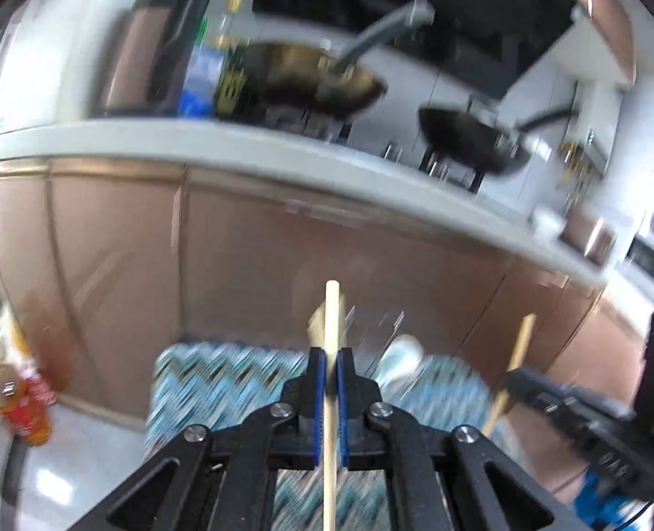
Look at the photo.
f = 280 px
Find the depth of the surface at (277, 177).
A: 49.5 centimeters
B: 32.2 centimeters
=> B
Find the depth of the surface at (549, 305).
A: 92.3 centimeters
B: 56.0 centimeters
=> B
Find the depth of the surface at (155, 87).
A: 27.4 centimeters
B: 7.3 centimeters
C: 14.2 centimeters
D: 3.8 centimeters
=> A
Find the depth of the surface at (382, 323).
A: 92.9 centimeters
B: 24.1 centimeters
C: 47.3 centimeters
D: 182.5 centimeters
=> C
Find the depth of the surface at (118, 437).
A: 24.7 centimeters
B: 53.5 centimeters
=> B
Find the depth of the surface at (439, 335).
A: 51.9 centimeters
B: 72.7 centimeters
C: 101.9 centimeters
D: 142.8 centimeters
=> A
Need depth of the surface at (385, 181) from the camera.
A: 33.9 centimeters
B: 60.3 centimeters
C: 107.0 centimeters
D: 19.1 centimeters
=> A
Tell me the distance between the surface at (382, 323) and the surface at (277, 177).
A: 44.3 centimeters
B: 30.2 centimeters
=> B
